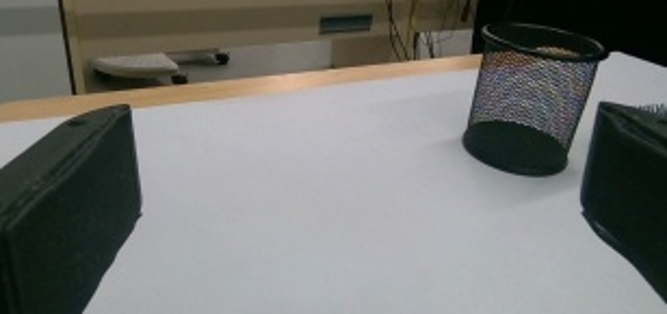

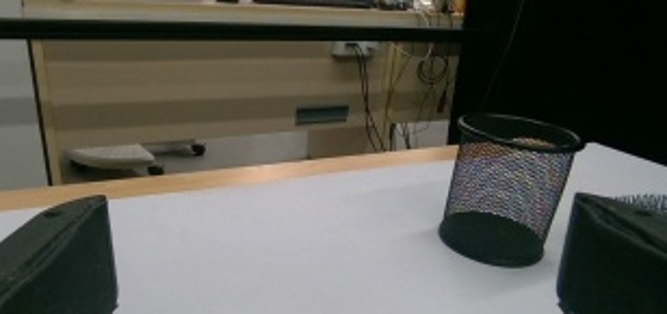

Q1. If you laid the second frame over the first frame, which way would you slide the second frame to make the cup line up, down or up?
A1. up

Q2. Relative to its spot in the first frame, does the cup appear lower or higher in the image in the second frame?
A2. lower

